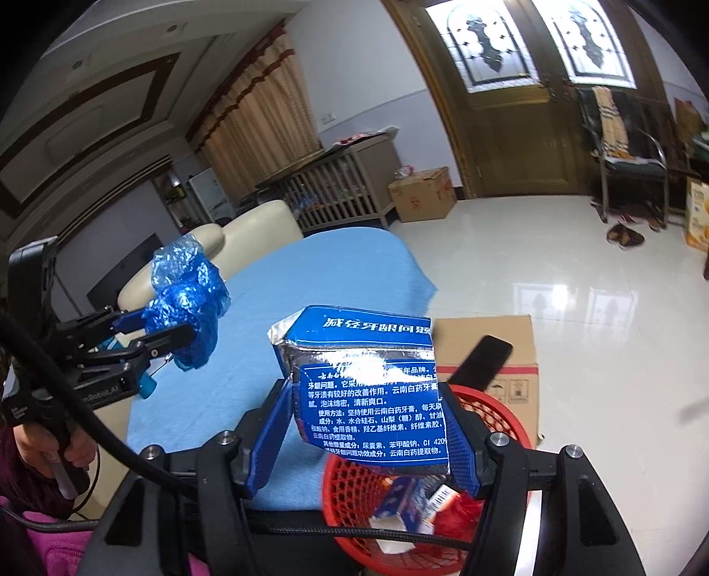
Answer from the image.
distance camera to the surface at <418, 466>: 0.10 m
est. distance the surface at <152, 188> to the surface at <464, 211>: 4.83 m
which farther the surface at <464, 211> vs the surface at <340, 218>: The surface at <340, 218>
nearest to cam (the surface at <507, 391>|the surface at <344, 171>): The surface at <507, 391>
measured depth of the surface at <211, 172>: 3.83 m
